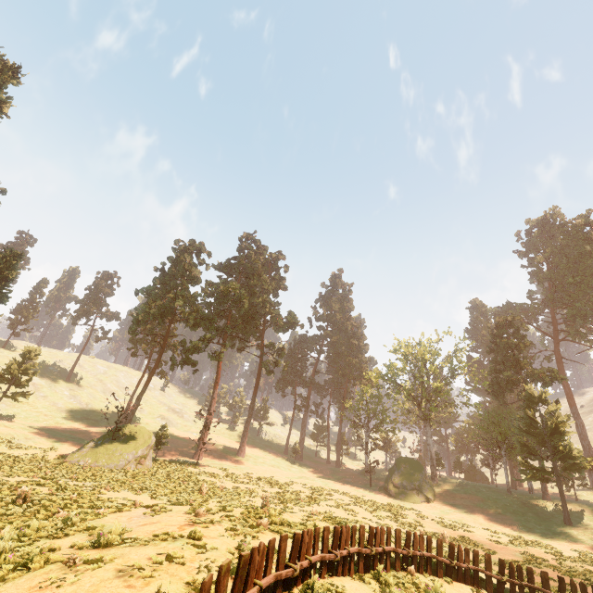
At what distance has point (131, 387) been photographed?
72312 millimetres

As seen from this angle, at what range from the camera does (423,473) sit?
4041cm

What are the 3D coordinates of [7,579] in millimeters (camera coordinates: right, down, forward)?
(-5609, 5501, 5762)

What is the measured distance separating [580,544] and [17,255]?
61.4 meters

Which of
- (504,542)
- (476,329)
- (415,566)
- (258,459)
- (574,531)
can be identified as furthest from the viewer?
(476,329)

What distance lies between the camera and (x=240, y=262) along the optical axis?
49.4 metres

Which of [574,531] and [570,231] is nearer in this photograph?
[574,531]

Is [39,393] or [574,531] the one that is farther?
[39,393]

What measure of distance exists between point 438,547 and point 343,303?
5657cm

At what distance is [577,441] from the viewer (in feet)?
249

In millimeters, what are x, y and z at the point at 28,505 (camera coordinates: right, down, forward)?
(-11118, 8660, 12289)

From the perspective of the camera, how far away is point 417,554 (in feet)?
38.4

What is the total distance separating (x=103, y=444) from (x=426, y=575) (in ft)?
88.6

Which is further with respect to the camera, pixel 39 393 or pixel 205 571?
pixel 39 393

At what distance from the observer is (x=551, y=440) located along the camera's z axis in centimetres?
3447

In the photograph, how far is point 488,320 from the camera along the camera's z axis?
7444 cm

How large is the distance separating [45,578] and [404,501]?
41.1 metres

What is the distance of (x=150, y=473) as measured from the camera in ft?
81.4

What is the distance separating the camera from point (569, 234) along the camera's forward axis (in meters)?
56.0

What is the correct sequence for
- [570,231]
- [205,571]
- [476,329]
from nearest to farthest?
[205,571]
[570,231]
[476,329]

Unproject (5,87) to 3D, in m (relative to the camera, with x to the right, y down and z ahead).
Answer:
(-29.62, -21.24, 30.14)

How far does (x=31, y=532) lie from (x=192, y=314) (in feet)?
116

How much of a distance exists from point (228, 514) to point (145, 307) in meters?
32.4
